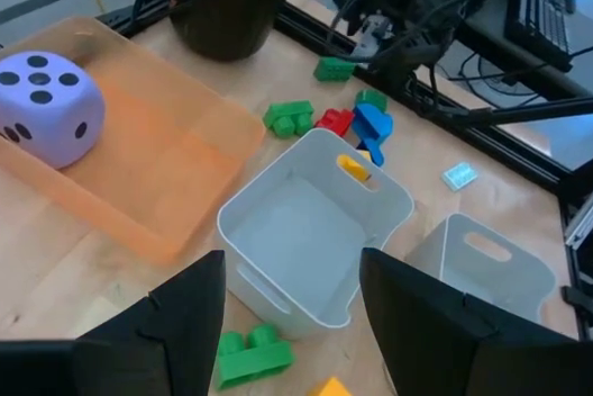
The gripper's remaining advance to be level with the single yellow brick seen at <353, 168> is 0.317 meters.
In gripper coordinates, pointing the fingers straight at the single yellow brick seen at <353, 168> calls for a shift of 0.101 meters to the right and 0.058 meters down.
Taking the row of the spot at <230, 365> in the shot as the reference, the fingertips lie above it.
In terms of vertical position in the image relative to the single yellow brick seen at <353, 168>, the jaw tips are further down.
